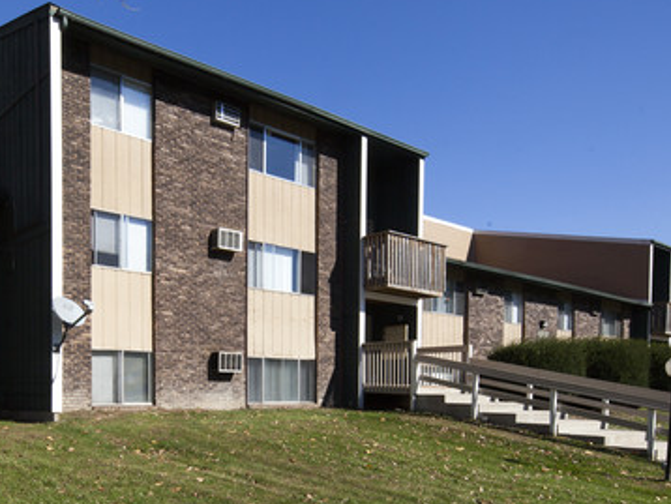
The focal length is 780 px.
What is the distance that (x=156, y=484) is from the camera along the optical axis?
8.60 m

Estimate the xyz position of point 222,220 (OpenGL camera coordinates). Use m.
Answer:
(-2.40, 0.67, -16.27)

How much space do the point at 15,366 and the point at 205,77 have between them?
6.77m

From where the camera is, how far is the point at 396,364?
19076mm

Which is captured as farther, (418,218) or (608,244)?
(608,244)

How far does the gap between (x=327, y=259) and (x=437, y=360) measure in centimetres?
352

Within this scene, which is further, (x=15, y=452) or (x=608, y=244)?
(x=608, y=244)

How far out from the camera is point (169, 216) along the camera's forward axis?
1511cm

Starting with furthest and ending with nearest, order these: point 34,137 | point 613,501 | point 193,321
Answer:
point 193,321 → point 34,137 → point 613,501

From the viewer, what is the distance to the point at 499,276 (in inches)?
1035

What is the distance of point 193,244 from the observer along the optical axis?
51.3ft

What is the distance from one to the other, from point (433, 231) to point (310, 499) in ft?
69.2

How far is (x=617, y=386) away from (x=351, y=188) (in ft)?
24.5

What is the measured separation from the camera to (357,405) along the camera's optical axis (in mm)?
19153

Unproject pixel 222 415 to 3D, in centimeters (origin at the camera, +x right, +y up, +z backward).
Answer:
(-216, -308, -1467)

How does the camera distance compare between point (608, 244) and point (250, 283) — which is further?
point (608, 244)

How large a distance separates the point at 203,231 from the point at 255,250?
171 cm

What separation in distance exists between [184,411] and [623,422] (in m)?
8.11

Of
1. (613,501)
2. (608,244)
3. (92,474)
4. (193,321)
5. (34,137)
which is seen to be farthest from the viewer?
(608,244)

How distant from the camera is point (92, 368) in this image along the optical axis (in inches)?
531

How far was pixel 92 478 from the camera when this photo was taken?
28.0 ft

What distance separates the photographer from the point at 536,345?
23.4m

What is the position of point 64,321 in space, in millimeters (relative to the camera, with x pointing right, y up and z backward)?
(-4479, -1153, -12497)
